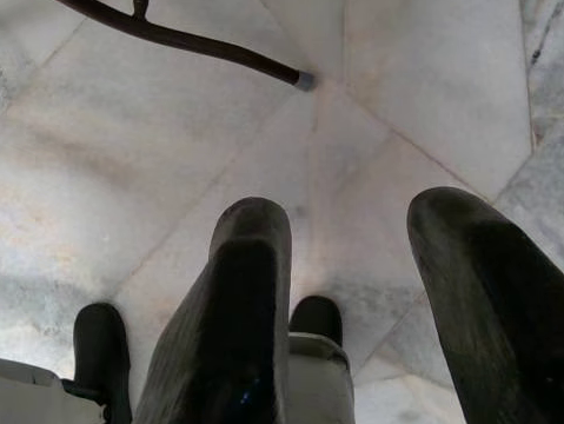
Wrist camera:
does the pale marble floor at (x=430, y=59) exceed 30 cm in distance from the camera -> Yes
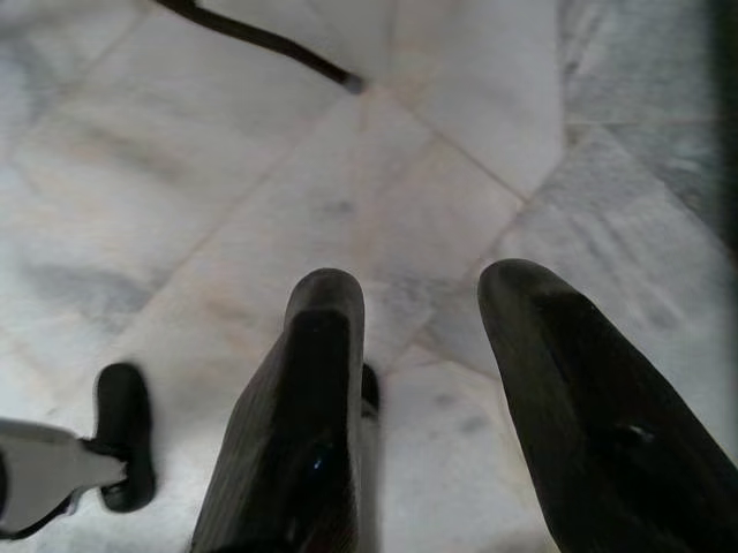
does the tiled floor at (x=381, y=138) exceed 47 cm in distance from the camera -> Yes
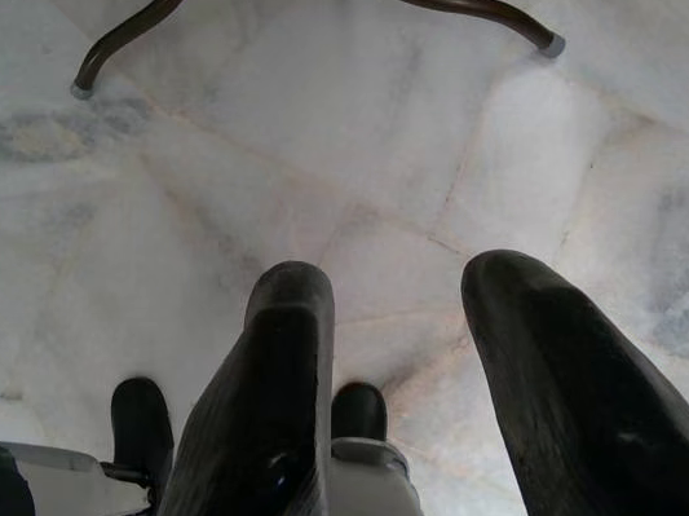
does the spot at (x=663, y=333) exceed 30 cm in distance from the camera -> Yes
